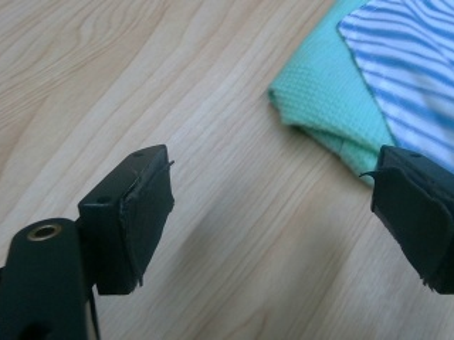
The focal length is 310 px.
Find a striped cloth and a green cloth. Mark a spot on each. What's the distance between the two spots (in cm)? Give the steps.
Striped cloth: at (453, 55), depth ≈ 15.2 cm
Green cloth: at (321, 97), depth ≈ 13.1 cm
Gap across the image ≈ 7.5 cm
Depth gap = 15.2 - 13.1 = 2.1 cm
Straight-line distance = √(gap across the image² + depth gap²) = √(7.5² + 2.1²) = 7.8 cm
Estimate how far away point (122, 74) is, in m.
0.15
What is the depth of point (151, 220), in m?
0.08
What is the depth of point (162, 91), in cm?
14.7
